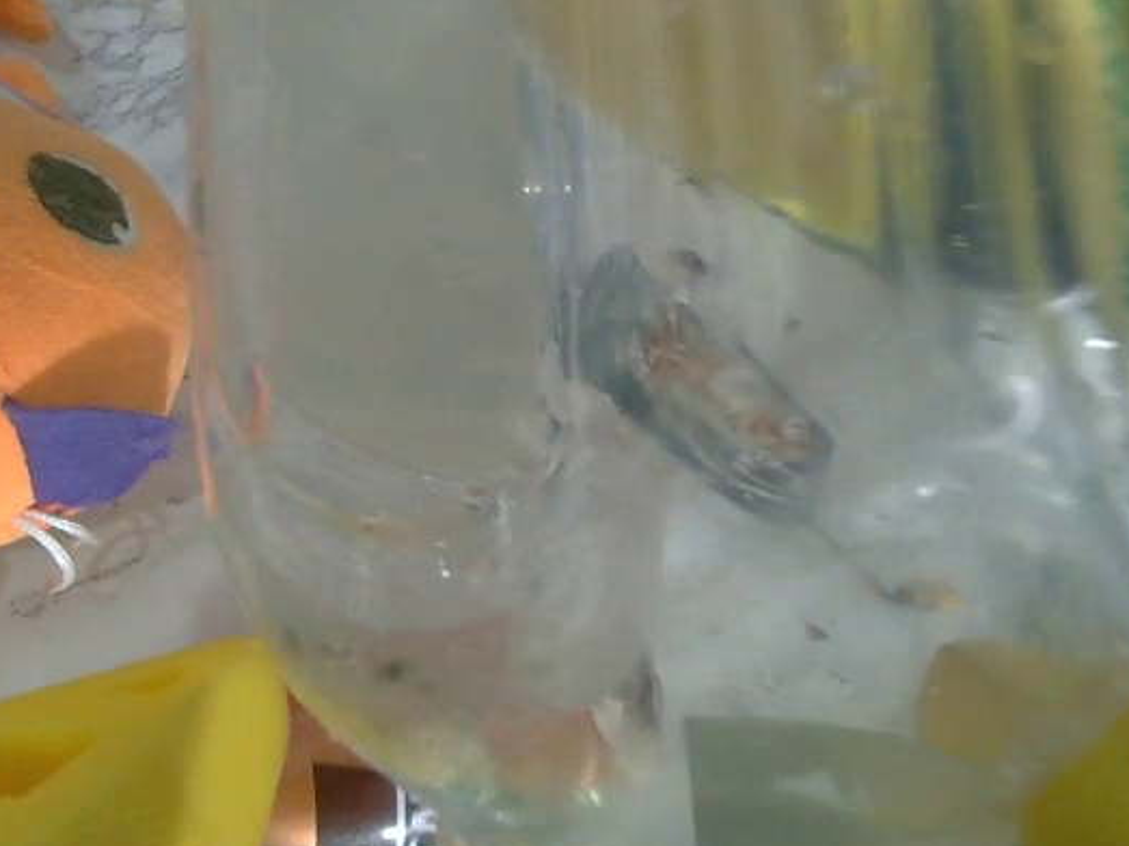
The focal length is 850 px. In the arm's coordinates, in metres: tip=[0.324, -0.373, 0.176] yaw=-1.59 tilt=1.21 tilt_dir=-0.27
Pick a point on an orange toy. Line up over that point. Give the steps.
Orange toy: pixel (48, 331)
Spot straight below the gripper: (311, 828)
Gap right in the picture ~ -0.075 m
Gap up in the picture ~ 0.071 m
Picture right, in the arm's axes = (cos(yaw), sin(yaw)) = (cos(-1.59), sin(-1.59)) = (-0.019, -1.000)
Picture up, in the arm's axes = (-sin(yaw), cos(yaw)) = (1.000, -0.019)
Move = gap right * picture right + gap up * picture up = -0.075 * (-0.019, -1.000) + 0.071 * (1.000, -0.019) = (0.072, 0.074) m
New position = tip + move = (0.324, -0.373) + (0.072, 0.074) = (0.396, -0.299) m
Length of the move = sqrt(0.072**2 + 0.074**2) = 0.103 m
Lined up to begin with (within 0.02 m)? 0.103 >= 0.02, so no
